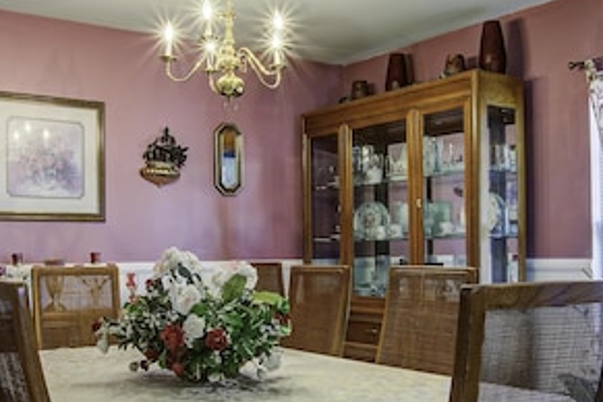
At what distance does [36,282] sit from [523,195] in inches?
97.8

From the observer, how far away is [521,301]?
1.14 meters

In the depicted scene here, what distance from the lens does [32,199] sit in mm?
4184

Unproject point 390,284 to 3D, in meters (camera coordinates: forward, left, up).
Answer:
(2.82, -0.32, -0.31)

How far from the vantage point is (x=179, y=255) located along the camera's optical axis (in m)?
2.24

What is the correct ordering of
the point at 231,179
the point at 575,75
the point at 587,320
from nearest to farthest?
the point at 587,320 → the point at 575,75 → the point at 231,179

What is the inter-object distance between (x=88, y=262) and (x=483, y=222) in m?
2.16

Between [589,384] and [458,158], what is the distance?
296 cm

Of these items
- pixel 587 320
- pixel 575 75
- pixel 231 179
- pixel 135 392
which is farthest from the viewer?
pixel 231 179

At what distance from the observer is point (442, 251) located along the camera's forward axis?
14.2 feet

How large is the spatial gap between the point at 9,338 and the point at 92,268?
6.30ft

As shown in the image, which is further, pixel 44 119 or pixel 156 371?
pixel 44 119

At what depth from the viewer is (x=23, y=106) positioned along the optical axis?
4.20 meters

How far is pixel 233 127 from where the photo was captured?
4.99m

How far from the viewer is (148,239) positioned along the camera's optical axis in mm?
4590

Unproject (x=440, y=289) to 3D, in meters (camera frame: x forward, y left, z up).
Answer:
(2.62, -0.46, -0.30)

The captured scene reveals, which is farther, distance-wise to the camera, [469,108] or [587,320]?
[469,108]

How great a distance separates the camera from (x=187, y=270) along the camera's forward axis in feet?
7.25

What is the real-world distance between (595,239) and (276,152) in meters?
2.14

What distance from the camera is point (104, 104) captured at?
4.47 meters

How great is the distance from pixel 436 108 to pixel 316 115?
1039 mm

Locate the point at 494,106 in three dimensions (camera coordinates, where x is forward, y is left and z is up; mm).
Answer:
(4114, -990, 480)
